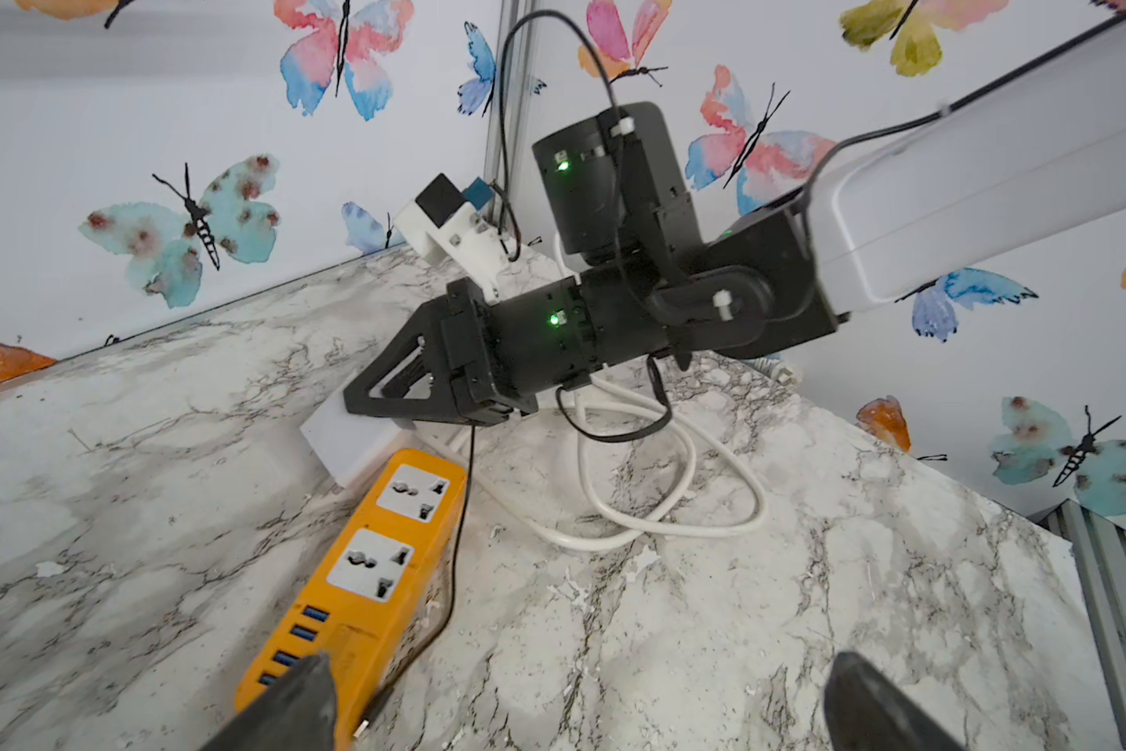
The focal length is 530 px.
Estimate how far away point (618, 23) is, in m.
0.58
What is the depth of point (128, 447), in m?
0.34
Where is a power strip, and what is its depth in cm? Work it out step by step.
Location: (357, 603)
Endpoints: (316, 570), (410, 622)
Apparent size = √((410 - 316)² + (622 - 570)²) = 107 px
True size ≈ 5.4 cm
Distance from the camera = focal length · true size / apparent size = 530 · 5.4 / 107 = 26.7 cm
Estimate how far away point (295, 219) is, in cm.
51.0
